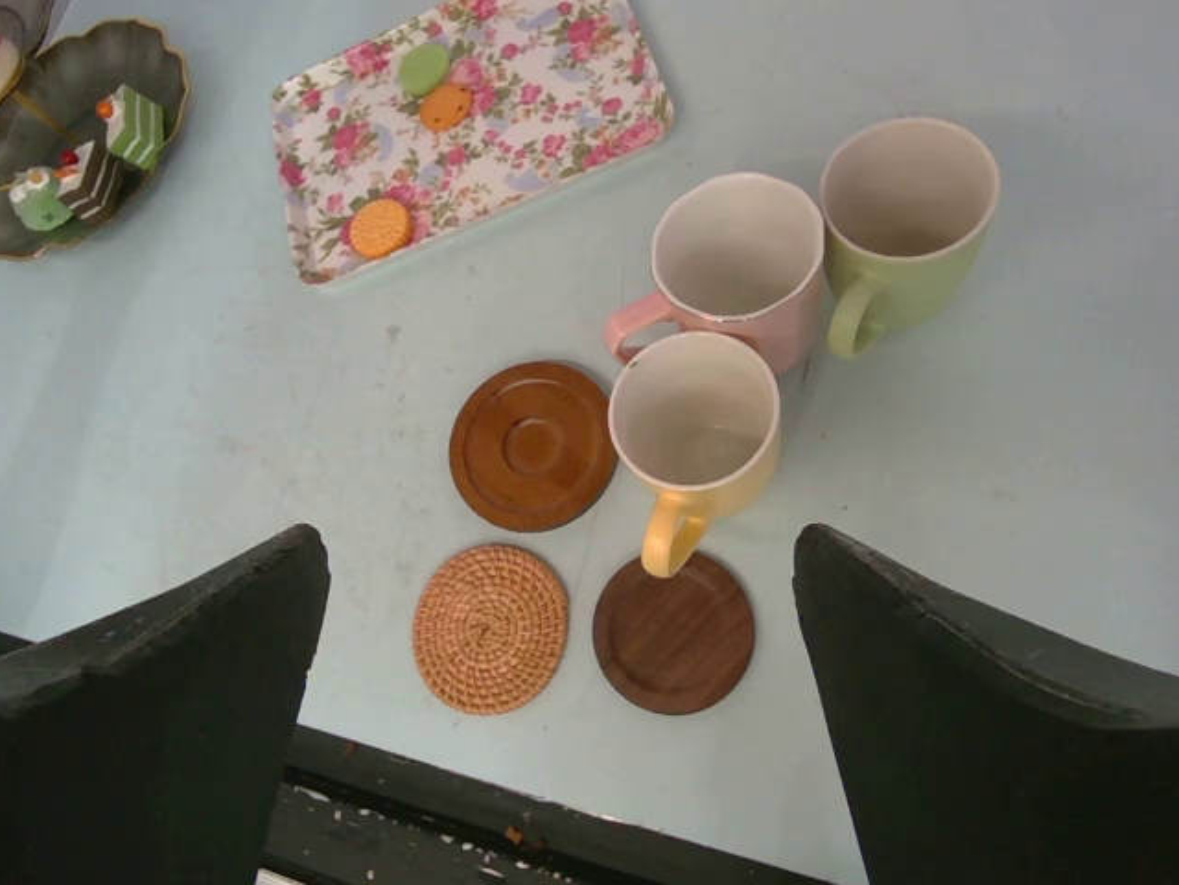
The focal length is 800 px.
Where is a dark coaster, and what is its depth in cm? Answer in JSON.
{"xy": [675, 622], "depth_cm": 44.0}
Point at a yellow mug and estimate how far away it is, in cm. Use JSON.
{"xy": [697, 395], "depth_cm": 42.5}
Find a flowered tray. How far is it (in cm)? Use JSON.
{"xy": [555, 65], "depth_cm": 59.4}
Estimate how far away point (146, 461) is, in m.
0.59
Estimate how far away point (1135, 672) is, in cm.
7.7
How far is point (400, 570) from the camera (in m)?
0.50
